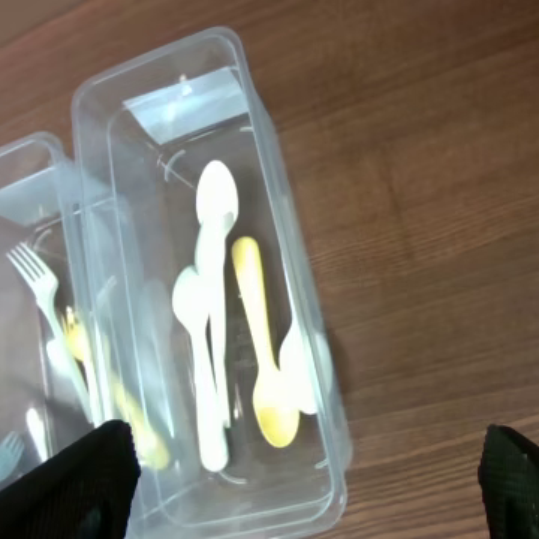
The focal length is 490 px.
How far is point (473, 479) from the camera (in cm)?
32.0
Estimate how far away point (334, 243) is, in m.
0.382
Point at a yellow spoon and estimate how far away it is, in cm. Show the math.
Pixel: (276, 412)
Opposite edges: (235, 242), (284, 445)
Apparent span = sqrt((284 - 235)^2 + (445 - 242)^2) = 209 px
Physical span ≈ 15.8 cm
Distance from the camera = focal length * physical span / apparent span = 490 * 15.8 / 209 = 37.0 cm
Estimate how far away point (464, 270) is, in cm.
35.2
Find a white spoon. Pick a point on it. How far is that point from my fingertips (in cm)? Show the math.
Where the fingertips would meet: at (306, 446), depth ≈ 9.5 cm
White spoon: at (189, 306), depth ≈ 39.0 cm
Ahead = object depth - fingertip depth = 39.0 - 9.5 = 29.5 cm
Right of the fingertips ≈ -9.4 cm
Down from the fingertips ≈ -0.4 cm
Straight-line distance = sqrt(ahead^2 + right^2 + down^2) = sqrt(29.5^2 + (-9.4)^2 + (-0.4)^2) = 31.0 cm
